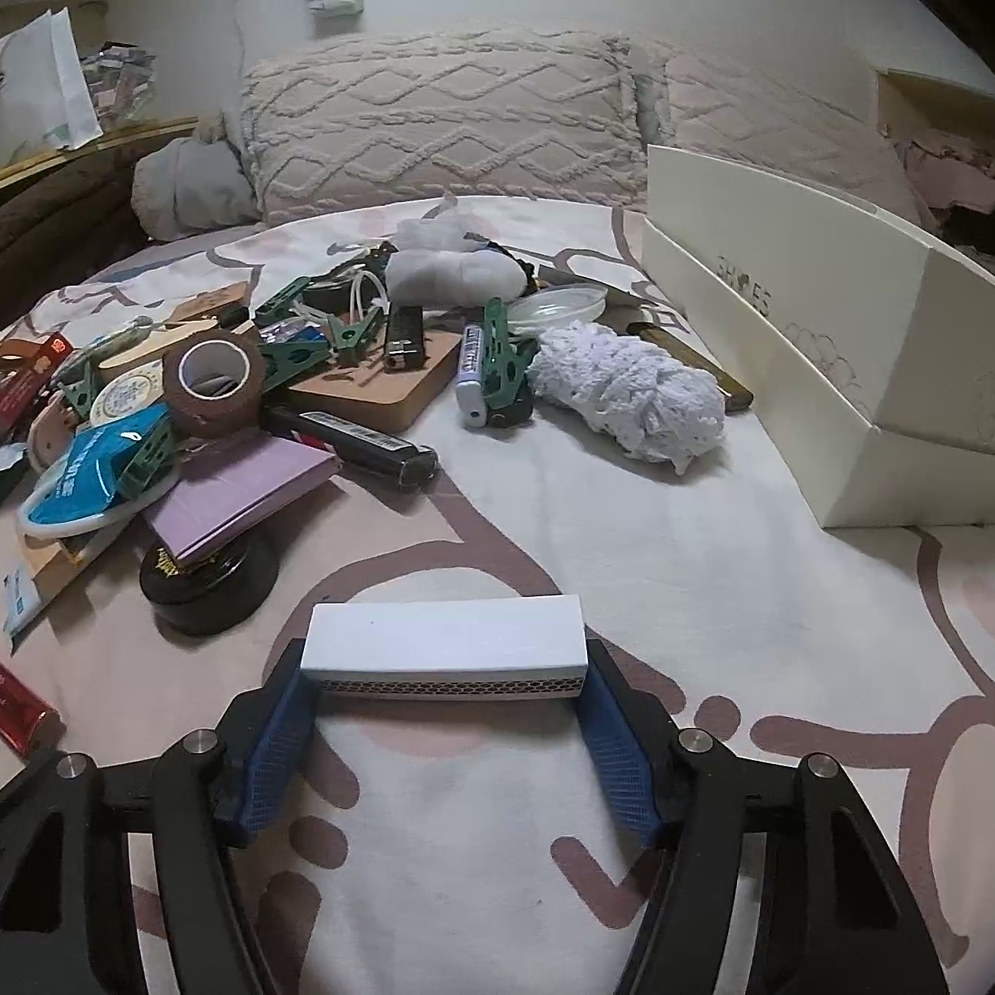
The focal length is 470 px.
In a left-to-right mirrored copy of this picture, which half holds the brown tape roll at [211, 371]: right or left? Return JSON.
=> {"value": "right"}
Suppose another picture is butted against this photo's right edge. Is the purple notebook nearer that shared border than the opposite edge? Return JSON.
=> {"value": "no"}
